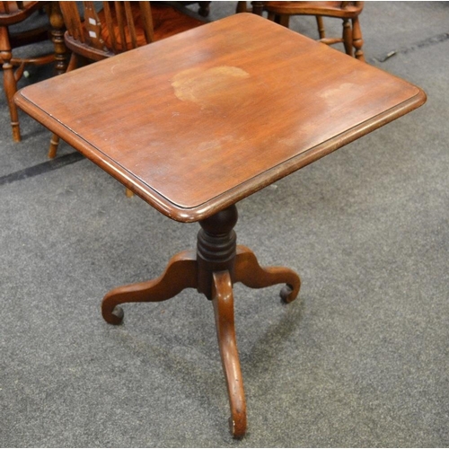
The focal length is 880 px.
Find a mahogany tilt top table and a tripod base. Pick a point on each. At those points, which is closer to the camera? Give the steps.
Mahogany tilt top table: pixel (216, 143), depth ≈ 163.1 cm
Tripod base: pixel (216, 288), depth ≈ 197.6 cm
Compare the depths: 163.1 < 197.6
Closer to the camera: mahogany tilt top table
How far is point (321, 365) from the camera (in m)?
2.113
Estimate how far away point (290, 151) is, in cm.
161.1
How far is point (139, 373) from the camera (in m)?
2.088
